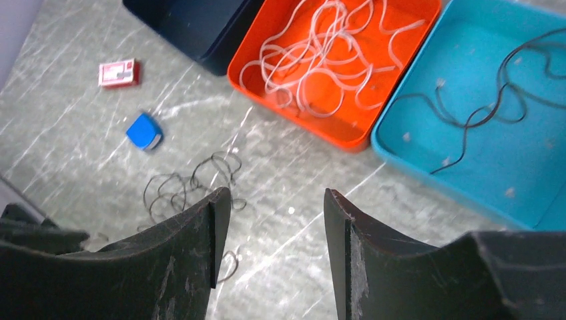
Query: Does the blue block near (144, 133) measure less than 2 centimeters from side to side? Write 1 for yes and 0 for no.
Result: 0
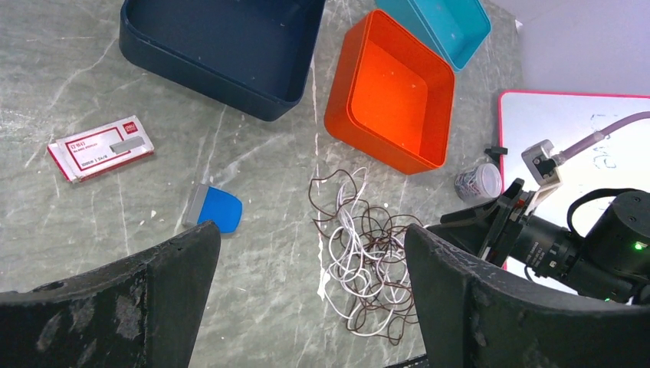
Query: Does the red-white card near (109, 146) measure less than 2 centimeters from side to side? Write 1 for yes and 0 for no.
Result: 0
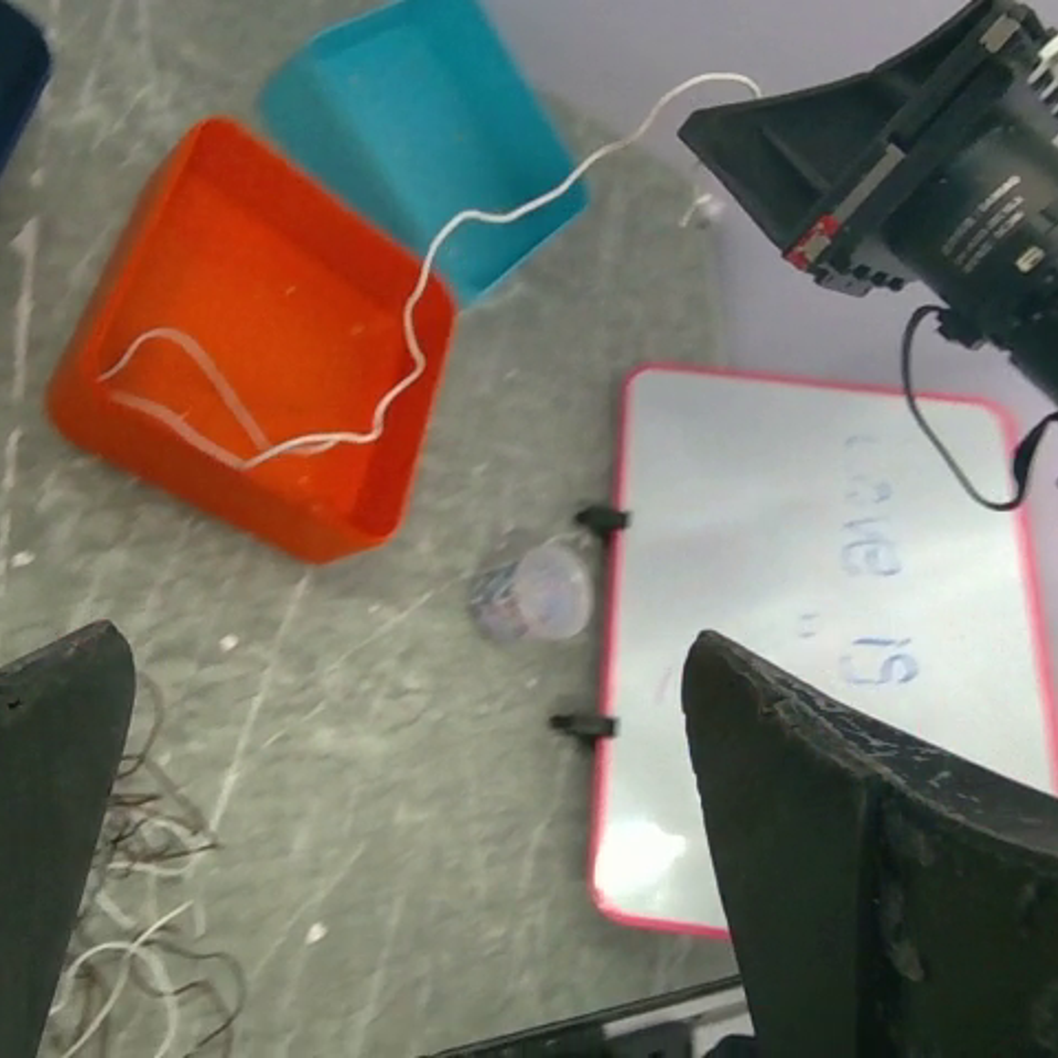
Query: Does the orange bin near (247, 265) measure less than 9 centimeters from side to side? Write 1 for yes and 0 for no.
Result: 0
